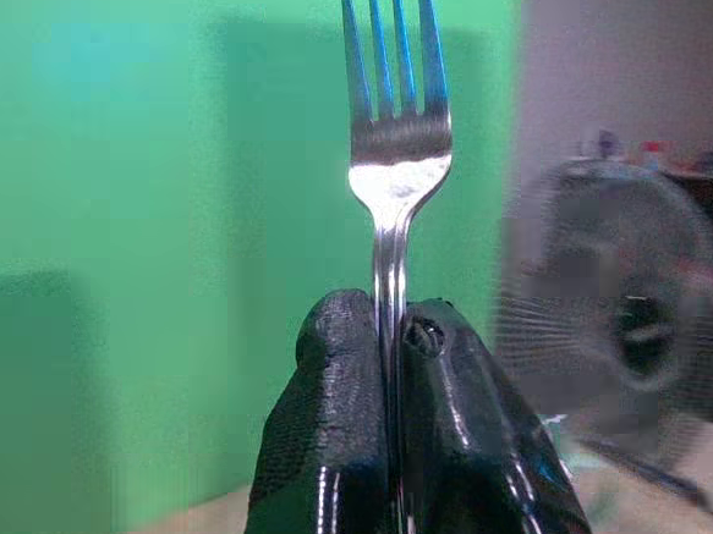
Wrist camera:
Q: Depth reading at point <577, 203>? No need to be exact. Write numbers in words.
A: six hundred one millimetres
Q: Estimate depth: the silver fork seen at <396, 142>. No need to be exact. Write numbers in words.
A: one hundred fifteen millimetres
Q: What's the distance from my viewpoint to point <626, 346>? No need to be exact. Write numbers in words.
A: five hundred ninety-nine millimetres
Q: How far does point <50, 267> lie from the point of view of this shot? No need to be exact. Write numbers in words.
A: two hundred fifty-nine millimetres
Q: Point <532, 354>: how much farther than point <524, 402>? No need to be exact. Write numbers in words.
A: four hundred ninety-two millimetres
Q: Tell me the distance from the viewpoint to point <478, 408>. No need to be exact. Write numbers in words.
A: sixty-three millimetres
Q: Please report the distance between the lens and point <316, 317>. No need to be exact. Write numbers in words.
A: eighty-four millimetres
Q: So how far is the silver fork seen at <396, 142> from point <532, 354>? No need to be exact. Write numbers in words.
A: four hundred ninety-nine millimetres
